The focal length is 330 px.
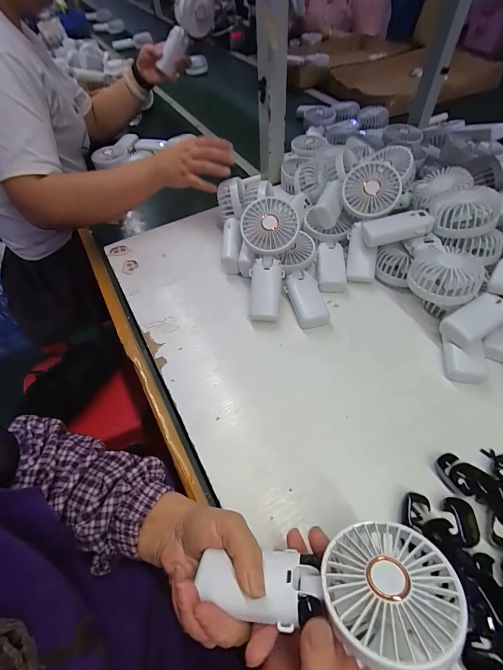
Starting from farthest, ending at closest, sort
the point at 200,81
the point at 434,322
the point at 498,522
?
the point at 200,81, the point at 434,322, the point at 498,522

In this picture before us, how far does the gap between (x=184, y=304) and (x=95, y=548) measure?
1.094 feet

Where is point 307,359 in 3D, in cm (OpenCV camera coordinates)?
(7.7, 3.4, 45.1)

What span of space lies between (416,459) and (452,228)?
1.060ft

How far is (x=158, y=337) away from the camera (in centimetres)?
48.2

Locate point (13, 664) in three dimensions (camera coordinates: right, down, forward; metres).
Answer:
(-0.141, 0.195, 0.193)

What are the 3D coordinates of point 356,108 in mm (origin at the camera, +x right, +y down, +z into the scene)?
(318, -685, 985)

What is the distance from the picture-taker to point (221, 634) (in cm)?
22.0

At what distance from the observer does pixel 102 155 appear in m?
0.817

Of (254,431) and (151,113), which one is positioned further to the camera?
(151,113)

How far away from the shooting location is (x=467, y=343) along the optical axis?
0.414 m

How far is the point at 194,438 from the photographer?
39.0 cm

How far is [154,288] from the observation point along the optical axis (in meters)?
0.543

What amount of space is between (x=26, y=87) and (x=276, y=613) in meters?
0.801

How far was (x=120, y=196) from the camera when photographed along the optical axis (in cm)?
58.1

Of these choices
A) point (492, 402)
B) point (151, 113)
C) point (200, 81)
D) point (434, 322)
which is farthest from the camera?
point (200, 81)

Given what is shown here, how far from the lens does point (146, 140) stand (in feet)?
2.970

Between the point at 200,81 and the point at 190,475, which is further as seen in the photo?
the point at 200,81

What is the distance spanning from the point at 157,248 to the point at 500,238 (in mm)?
550

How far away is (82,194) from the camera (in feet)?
1.867

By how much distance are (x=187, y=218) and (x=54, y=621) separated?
62.4 centimetres

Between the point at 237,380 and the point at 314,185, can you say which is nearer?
the point at 237,380

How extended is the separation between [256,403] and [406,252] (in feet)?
1.070
